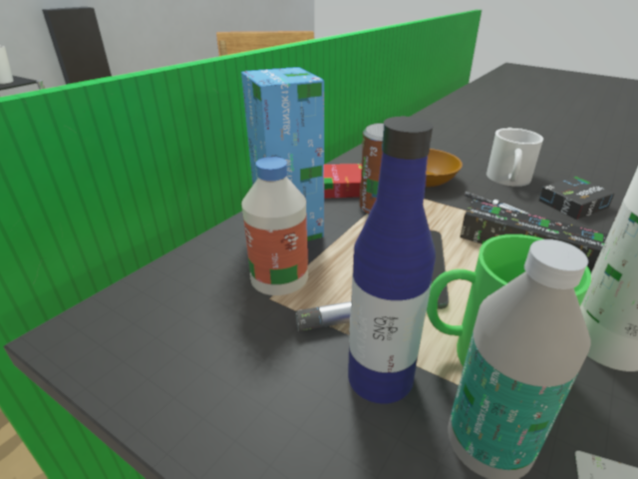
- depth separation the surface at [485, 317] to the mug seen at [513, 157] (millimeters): 424
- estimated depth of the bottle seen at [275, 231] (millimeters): 429
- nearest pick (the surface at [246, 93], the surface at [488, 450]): surface at [488, 450]
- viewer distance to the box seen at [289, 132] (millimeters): 477
